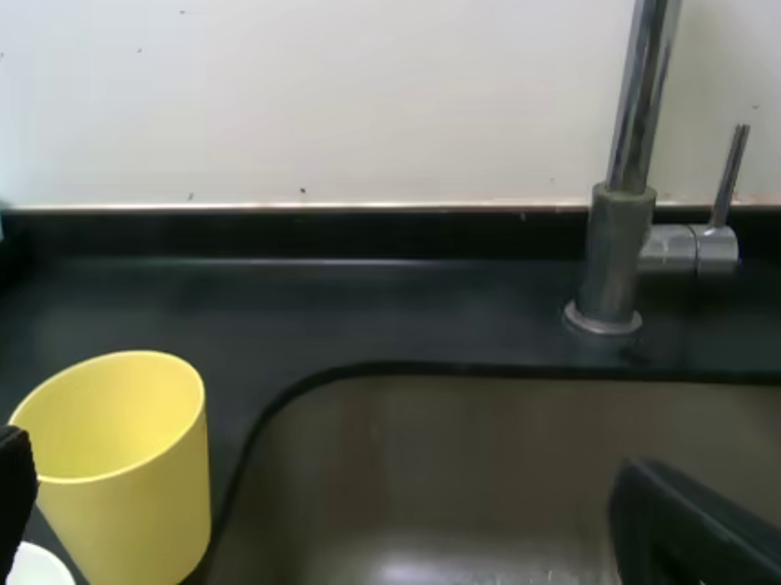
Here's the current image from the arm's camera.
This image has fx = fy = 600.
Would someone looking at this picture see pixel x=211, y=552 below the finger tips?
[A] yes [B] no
A
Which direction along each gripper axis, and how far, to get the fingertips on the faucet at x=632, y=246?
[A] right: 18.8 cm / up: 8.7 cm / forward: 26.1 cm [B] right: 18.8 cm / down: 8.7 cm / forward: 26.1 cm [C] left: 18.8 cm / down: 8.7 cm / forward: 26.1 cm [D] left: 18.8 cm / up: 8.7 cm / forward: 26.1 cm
B
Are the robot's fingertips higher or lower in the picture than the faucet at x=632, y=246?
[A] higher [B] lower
B
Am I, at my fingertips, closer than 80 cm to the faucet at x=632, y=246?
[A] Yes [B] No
A
